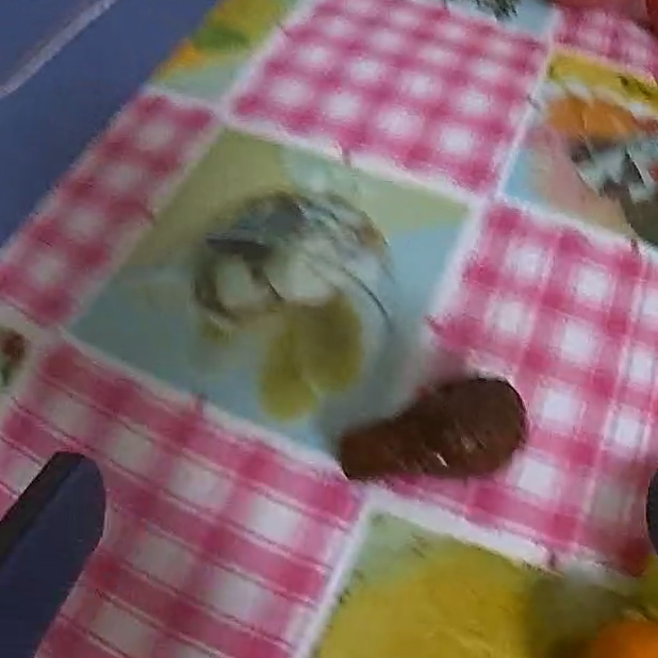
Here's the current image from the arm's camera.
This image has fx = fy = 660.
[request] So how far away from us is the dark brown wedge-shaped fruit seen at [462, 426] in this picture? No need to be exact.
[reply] 18 cm.
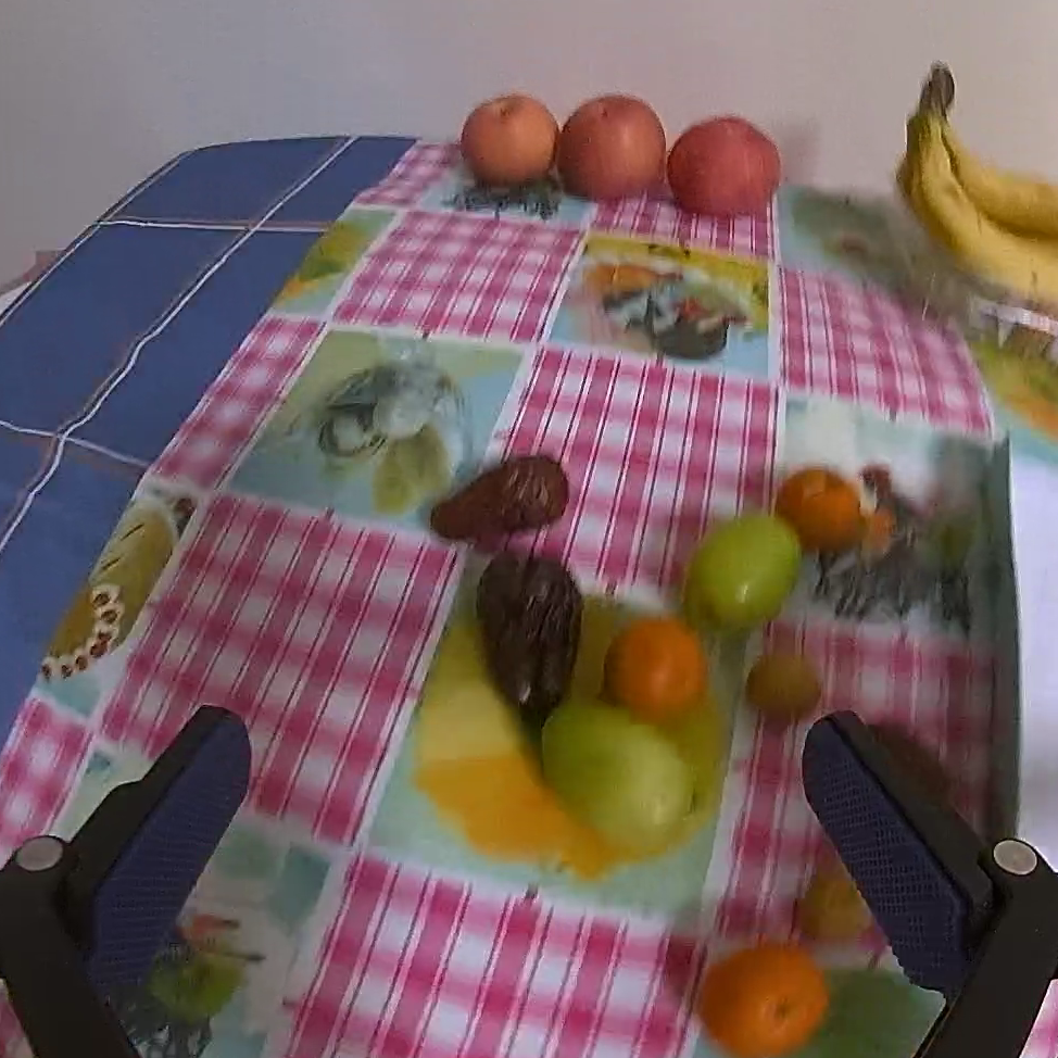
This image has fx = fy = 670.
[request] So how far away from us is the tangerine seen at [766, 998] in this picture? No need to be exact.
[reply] 14 cm.
